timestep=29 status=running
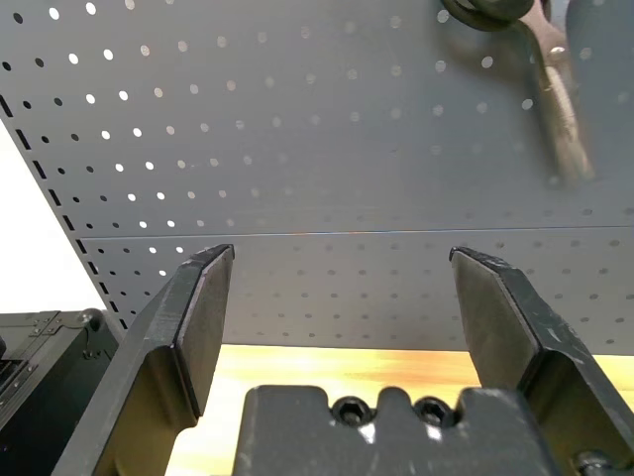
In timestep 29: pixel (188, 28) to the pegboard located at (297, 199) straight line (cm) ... 11.9
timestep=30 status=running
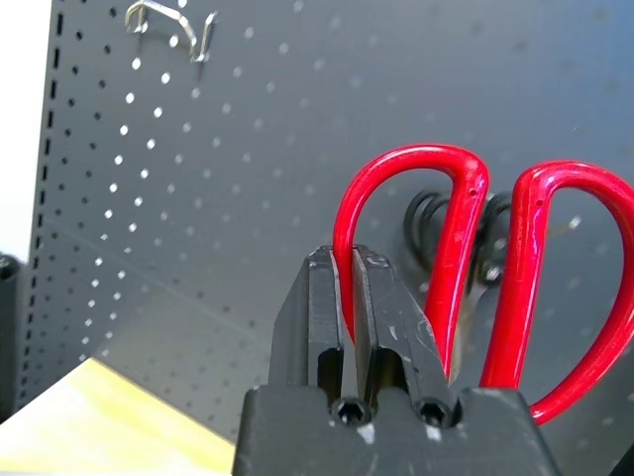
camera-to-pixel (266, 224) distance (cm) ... 27.6
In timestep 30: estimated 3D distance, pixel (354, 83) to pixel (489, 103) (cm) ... 7.7
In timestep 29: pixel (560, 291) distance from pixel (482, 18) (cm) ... 20.3
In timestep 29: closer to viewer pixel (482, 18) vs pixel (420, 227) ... pixel (482, 18)
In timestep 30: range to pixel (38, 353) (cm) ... 39.9
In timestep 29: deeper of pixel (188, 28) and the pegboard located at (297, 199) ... pegboard located at (297, 199)
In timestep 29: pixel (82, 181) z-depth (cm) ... 28.5
